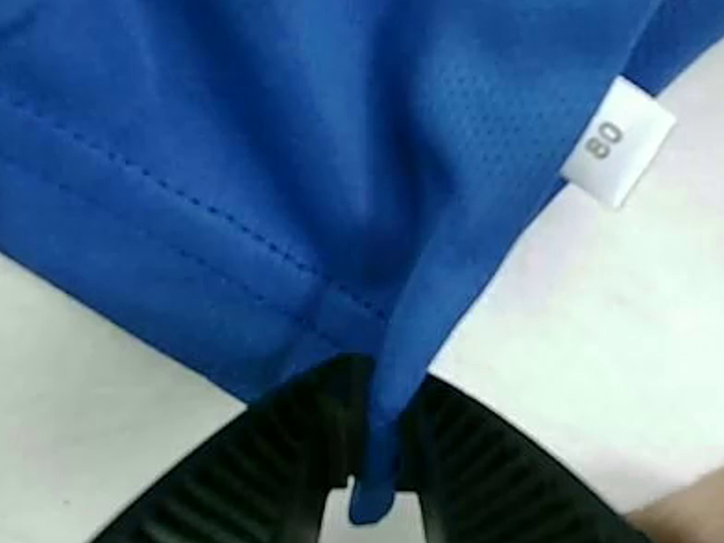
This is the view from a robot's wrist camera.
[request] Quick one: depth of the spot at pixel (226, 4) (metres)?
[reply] about 0.117 m
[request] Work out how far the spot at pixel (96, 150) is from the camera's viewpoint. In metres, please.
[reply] about 0.127 m
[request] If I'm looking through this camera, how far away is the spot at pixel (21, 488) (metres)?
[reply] about 0.159 m
